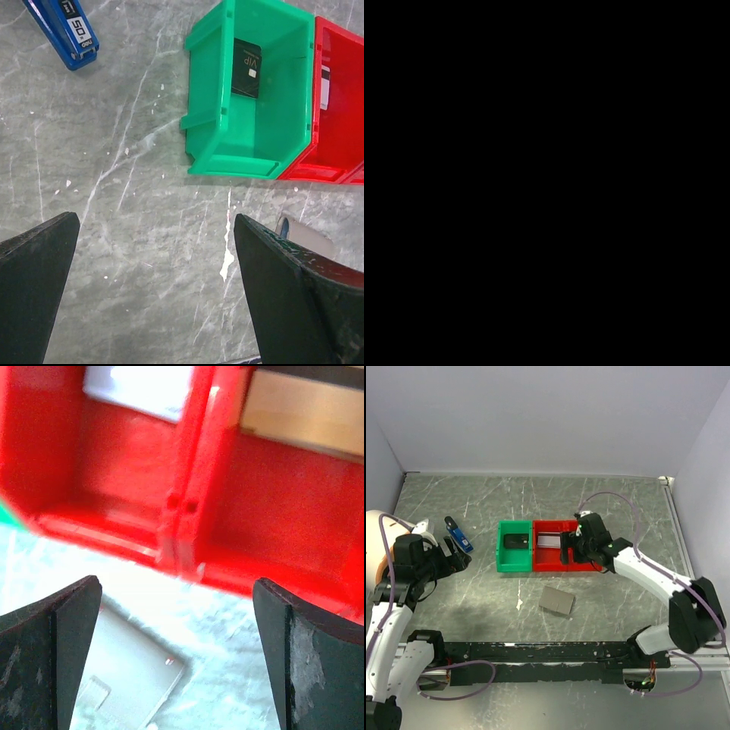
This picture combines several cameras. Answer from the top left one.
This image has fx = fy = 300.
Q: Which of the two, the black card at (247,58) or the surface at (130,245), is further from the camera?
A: It would be the black card at (247,58).
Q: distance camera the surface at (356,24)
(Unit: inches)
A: I'd estimate 19.5 inches.
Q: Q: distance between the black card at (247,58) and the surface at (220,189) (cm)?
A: Just about 16.6 centimetres.
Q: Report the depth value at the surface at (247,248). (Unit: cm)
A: Around 13.2 centimetres.
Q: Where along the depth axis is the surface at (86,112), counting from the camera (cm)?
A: 28.7 centimetres, roughly.
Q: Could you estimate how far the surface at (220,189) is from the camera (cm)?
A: Somewhere near 36.5 centimetres.
